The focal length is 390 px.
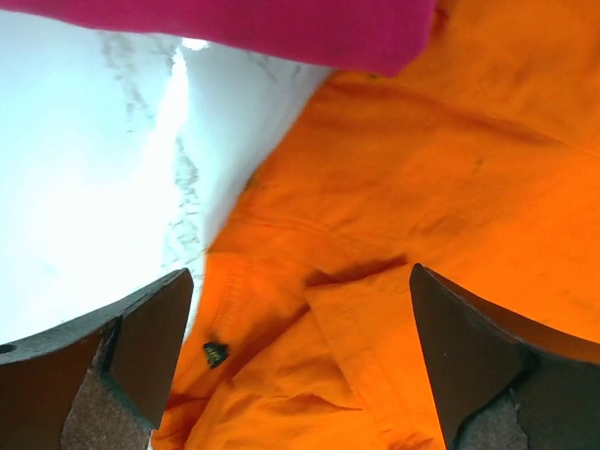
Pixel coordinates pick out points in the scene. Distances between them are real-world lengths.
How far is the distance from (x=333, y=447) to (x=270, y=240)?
190 millimetres

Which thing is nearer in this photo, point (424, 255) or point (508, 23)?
point (508, 23)

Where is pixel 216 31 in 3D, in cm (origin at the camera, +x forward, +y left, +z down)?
(11.9, 2.6, -6.0)

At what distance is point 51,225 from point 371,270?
6.30 inches

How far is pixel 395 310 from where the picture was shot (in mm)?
216

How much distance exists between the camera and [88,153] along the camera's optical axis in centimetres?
16.8

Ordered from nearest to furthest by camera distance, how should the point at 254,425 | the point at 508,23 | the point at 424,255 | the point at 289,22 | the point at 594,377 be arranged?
1. the point at 594,377
2. the point at 289,22
3. the point at 508,23
4. the point at 424,255
5. the point at 254,425

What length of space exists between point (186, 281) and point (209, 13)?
0.294 ft

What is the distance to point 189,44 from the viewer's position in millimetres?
148

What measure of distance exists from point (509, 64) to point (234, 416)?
0.799 feet

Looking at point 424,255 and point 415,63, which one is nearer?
point 415,63

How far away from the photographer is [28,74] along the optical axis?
0.151 m

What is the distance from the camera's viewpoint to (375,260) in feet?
0.652

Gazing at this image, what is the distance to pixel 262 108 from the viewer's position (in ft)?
0.531

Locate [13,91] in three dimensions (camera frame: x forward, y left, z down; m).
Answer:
(0.154, 0.115, -0.053)

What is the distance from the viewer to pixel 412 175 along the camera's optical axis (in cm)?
17.4

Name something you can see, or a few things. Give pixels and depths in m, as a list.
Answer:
- folded magenta t-shirt [211, 15]: 0.114 m

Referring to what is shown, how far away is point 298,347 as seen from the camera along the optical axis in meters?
0.228
